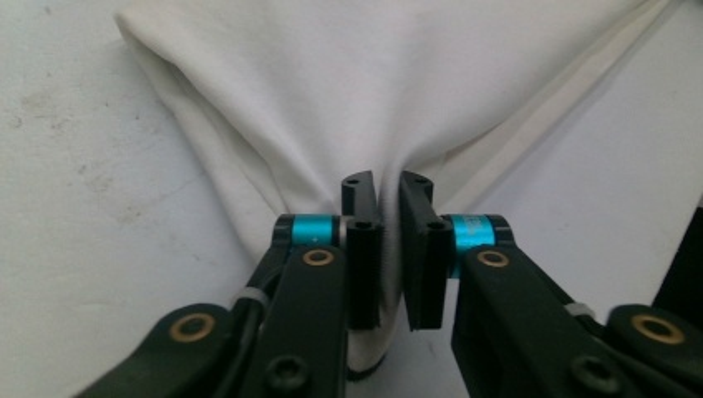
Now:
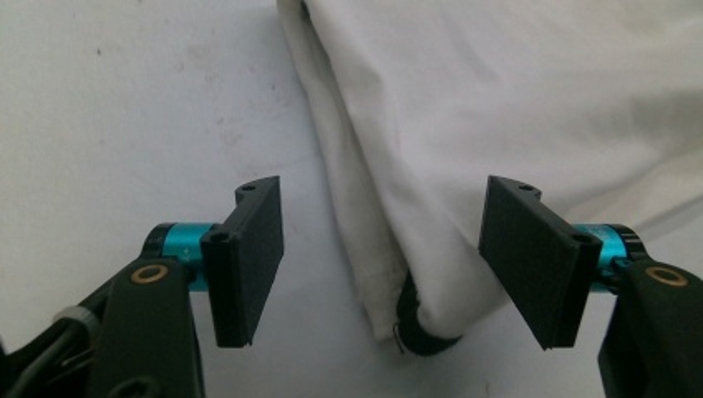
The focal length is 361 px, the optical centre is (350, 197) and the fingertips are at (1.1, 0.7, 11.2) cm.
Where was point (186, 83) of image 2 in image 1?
[29, 139]
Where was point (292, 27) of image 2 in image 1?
[142, 49]
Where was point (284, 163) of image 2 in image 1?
[168, 193]
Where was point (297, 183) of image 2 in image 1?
[188, 209]
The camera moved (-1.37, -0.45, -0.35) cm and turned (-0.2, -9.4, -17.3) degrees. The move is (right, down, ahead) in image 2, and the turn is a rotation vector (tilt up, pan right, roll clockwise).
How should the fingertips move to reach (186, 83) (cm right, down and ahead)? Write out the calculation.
Match in image 1: (29, 139)
Lens distortion: small
Without the rotation = (29, 139) rotated by (0.2, 9.4, 17.3) degrees = (148, 70)
Parallax in x = 148 - 186 = -38 px
Pixels from centre = 148 - 350 = -202 px
Depth = (focal length · move right - pixels from centre · move ahead) / parallax = (361 · (-1.37) - (-202) · (-0.35)) / (-38) = (-494.57 - 70.7) / (-38) = -565.27 / (-38) = 14.9 cm
Right of the camera = (x - centre x) · depth / focal length = (186 - 350) · 14.9 / 361 = -6.8 cm
Down from the camera = (y - centre y) · depth / focal length = (83 - 197) · 14.9 / 361 = -4.7 cm
Offset = (right, down, depth) - fingertips = (-6.8, -4.7, 14.9) - (1.1, 0.7, 11.2) = (-7.9, -5.4, 3.7) cm
Between the fingers? no
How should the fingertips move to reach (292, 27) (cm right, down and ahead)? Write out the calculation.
Match in image 1: (142, 49)
Lens distortion: small
Without the rotation = (142, 49) rotated by (0.2, 9.4, 17.3) degrees = (262, 14)
Parallax in x = 262 - 292 = -30 px
Pixels from centre = 262 - 350 = -88 px
Depth = (focal length · move right - pixels from centre · move ahead) / parallax = (361 · (-1.37) - (-88) · (-0.35)) / (-30) = (-494.57 - 30.8) / (-30) = -525.37 / (-30) = 17.5 cm
Right of the camera = (x - centre x) · depth / focal length = (292 - 350) · 17.5 / 361 = -2.8 cm
Down from the camera = (y - centre y) · depth / focal length = (27 - 197) · 17.5 / 361 = -8.2 cm
Offset = (right, down, depth) - fingertips = (-2.8, -8.2, 17.5) - (1.1, 0.7, 11.2) = (-3.9, -8.9, 6.3) cm
Between the fingers? no
